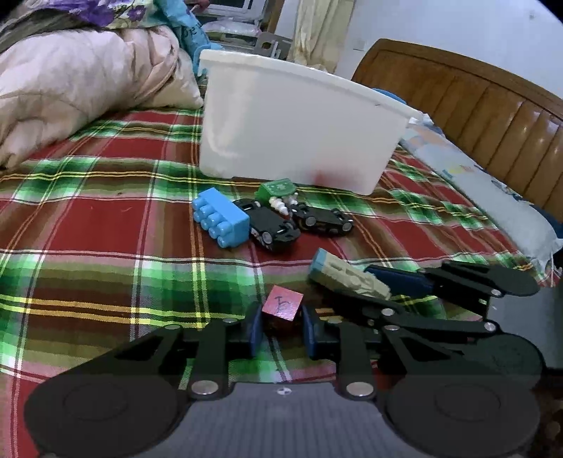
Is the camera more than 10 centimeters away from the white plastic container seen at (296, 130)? Yes.
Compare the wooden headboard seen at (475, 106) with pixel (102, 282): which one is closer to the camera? Pixel (102, 282).
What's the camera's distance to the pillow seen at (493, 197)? ~50.8 centimeters.
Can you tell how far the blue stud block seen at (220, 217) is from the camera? ~18.4 centimeters.
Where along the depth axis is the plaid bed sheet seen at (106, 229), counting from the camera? ~16.9 centimeters.
